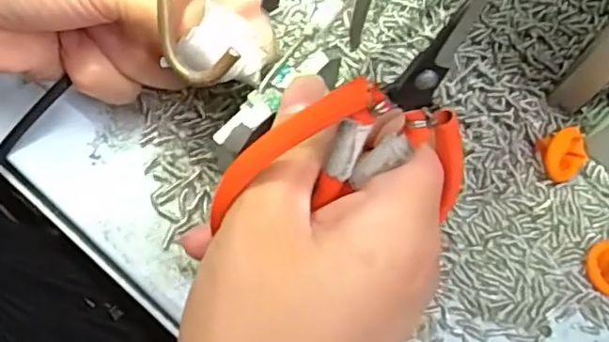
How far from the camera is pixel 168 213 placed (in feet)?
0.708

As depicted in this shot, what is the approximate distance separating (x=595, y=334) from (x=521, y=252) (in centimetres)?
3.7

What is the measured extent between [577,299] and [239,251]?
5.25 inches

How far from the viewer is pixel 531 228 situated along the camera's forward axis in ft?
0.723

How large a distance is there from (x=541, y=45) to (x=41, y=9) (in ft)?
0.616

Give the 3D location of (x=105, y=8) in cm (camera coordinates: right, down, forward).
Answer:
(-5.7, -4.6, 16.9)

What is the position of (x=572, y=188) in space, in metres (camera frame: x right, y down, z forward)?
(0.102, 0.007, 0.227)

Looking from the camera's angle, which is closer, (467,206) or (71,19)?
(71,19)

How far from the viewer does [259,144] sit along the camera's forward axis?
153 millimetres

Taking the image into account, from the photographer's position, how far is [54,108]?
22.8 centimetres

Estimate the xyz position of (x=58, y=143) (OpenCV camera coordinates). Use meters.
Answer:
(-0.092, -0.010, 0.223)

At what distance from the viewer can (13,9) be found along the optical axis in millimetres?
168

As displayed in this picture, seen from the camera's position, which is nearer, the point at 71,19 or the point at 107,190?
the point at 71,19

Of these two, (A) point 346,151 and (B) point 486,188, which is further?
(B) point 486,188

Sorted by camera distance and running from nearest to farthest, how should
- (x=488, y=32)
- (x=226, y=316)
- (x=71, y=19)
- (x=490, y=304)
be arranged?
(x=226, y=316), (x=71, y=19), (x=490, y=304), (x=488, y=32)

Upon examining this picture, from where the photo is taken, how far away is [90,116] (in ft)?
0.749

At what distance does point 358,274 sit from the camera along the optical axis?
0.143 m

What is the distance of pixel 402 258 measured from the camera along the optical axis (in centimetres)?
15.0

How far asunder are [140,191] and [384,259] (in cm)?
10.9

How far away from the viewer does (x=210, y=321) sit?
0.144 m

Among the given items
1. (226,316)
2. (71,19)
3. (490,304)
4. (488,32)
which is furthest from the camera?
(488,32)

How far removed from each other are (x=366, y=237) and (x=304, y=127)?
0.031 m
